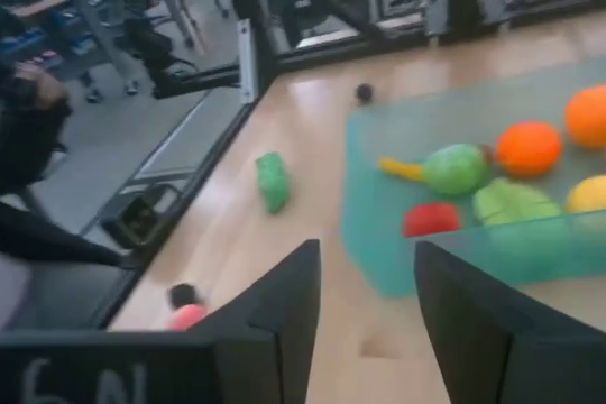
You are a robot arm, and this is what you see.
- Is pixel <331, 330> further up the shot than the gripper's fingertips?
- No.
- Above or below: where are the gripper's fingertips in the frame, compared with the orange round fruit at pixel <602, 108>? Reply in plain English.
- The gripper's fingertips appear below the orange round fruit at pixel <602, 108> in the frame.
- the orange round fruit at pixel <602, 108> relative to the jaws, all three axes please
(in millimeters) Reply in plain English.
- I'd say 209 mm right, 21 mm up and 212 mm forward.
